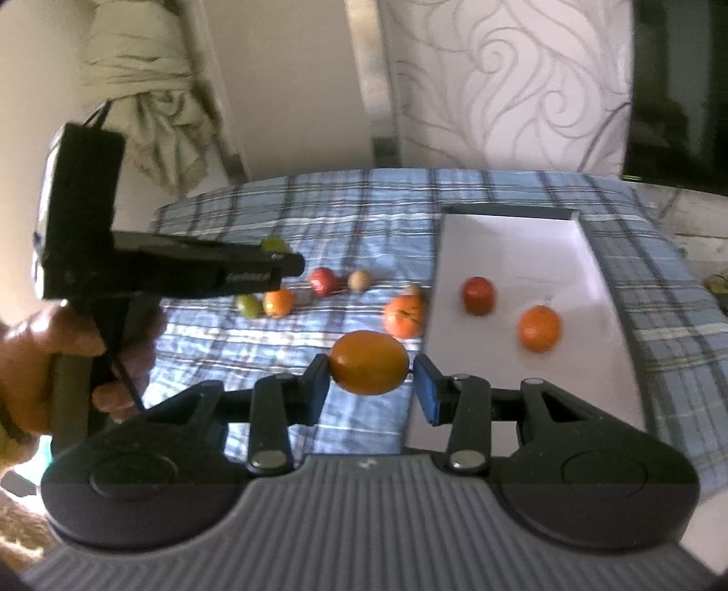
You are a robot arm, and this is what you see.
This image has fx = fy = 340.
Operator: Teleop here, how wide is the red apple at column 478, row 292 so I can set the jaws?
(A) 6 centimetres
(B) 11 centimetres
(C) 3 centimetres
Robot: C
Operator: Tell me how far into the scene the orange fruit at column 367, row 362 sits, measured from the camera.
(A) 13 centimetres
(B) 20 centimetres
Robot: A
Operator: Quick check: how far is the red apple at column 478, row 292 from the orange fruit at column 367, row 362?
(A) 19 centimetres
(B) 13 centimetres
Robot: A
